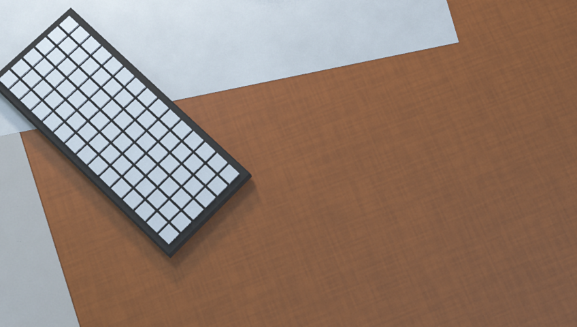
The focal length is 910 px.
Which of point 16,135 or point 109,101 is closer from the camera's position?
point 109,101

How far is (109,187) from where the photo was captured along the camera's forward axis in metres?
1.02

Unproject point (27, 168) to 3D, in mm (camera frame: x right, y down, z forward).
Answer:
(-552, 11, 1925)

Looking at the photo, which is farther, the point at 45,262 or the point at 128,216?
the point at 45,262

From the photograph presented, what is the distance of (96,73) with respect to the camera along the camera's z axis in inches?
41.68

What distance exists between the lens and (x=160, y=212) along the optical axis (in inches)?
39.95

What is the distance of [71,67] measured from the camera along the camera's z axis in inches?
41.78

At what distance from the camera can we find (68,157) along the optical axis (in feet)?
3.39

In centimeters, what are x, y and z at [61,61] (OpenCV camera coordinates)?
(-26.6, -11.9, 106.6)

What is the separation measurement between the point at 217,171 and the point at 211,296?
5.46 inches

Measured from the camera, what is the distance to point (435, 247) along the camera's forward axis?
3.340 ft

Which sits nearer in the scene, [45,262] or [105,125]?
[105,125]

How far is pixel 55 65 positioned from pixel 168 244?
0.25 m

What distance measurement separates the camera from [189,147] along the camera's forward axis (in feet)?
3.40

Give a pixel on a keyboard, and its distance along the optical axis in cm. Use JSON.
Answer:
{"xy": [121, 131], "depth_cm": 104.2}

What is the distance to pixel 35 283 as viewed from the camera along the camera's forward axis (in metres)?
1.86

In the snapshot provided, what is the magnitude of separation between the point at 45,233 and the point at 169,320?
96.6 cm

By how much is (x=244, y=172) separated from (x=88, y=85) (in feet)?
0.69
